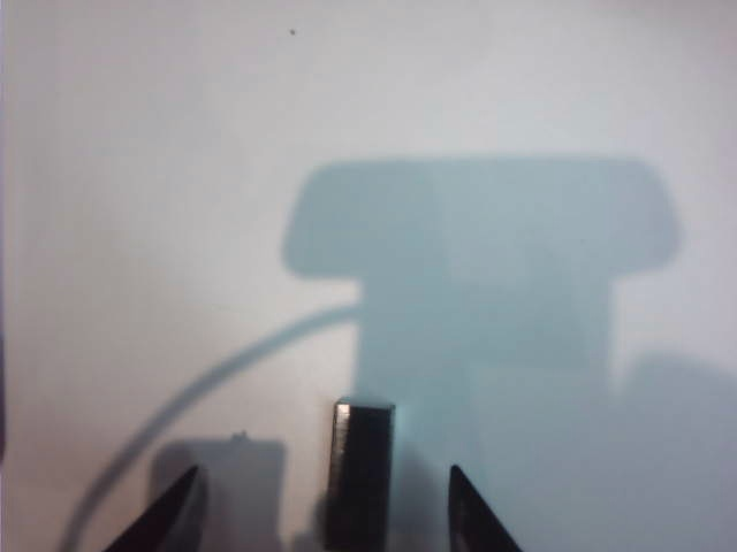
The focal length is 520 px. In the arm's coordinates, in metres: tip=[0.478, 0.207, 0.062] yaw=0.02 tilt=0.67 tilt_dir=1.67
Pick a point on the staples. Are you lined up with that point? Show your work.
Staples: pixel (361, 465)
Where the gripper would land, going straight down: (337, 460)
Gap right in the picture: about 0.005 m
Gap up in the picture: about 0.000 m
Picture right, in the arm's axes = (cos(yaw), sin(yaw)) = (cos(0.02), sin(0.02)) = (1.000, 0.020)
Picture up, in the arm's axes = (-sin(yaw), cos(yaw)) = (-0.020, 1.000)
Move = gap right * picture right + gap up * picture up = 0.005 * (1.000, 0.020) + 0.000 * (-0.020, 1.000) = (0.005, 0.000) m
Goal = tip + move = (0.478, 0.207) + (0.005, 0.000) = (0.483, 0.207) m
Distance to move = sqrt(0.005^2 + 0.000^2) = 0.005 m
Lined up (within 0.02 m)? 0.005 < 0.02, so yes
